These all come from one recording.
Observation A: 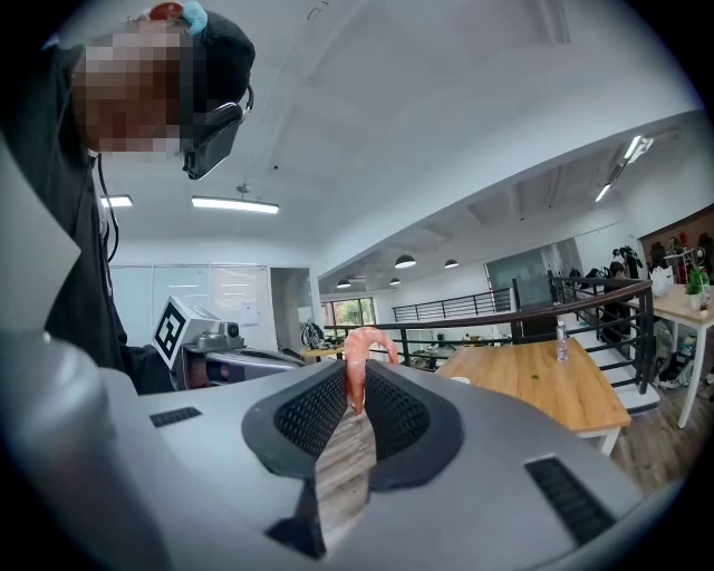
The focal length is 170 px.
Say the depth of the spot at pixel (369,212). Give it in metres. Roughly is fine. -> 2.2m.
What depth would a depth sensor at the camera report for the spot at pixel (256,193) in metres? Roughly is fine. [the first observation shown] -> 2.5m.
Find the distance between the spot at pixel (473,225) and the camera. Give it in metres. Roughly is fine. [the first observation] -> 4.7m.
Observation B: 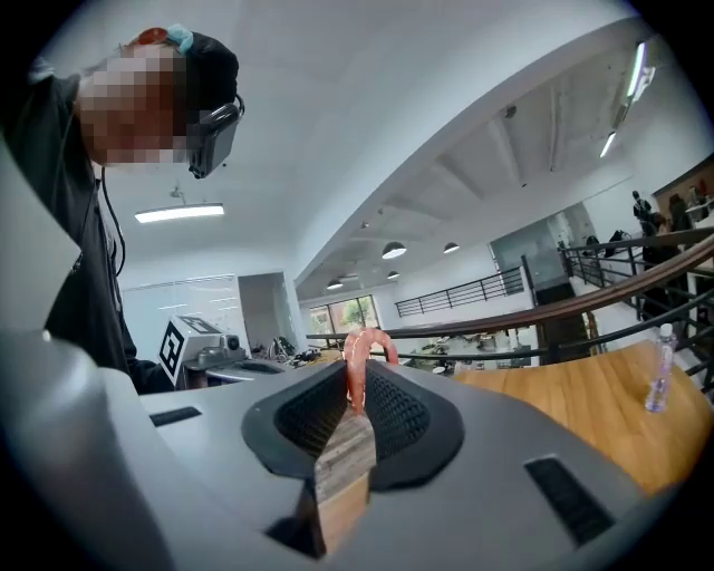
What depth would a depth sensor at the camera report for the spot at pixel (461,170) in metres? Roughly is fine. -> 2.9m.
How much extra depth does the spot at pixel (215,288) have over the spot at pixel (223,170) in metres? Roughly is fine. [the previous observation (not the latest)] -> 0.4m.
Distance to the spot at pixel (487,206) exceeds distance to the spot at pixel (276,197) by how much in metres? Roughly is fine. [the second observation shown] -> 1.4m.
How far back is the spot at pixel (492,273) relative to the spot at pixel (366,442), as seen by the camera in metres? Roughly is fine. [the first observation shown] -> 3.7m.
